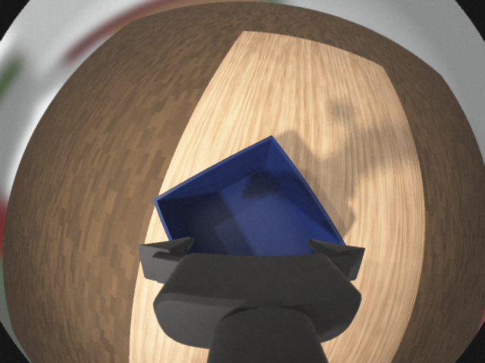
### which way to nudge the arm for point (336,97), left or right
Right!

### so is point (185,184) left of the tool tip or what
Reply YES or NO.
YES.

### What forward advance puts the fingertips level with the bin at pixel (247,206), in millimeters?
Still 87 mm.

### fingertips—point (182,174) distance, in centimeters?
The fingertips are 16 cm from point (182,174).

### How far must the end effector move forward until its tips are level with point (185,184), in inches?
About 1 in.

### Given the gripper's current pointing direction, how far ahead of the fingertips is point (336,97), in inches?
Roughly 7 in ahead of the tips.

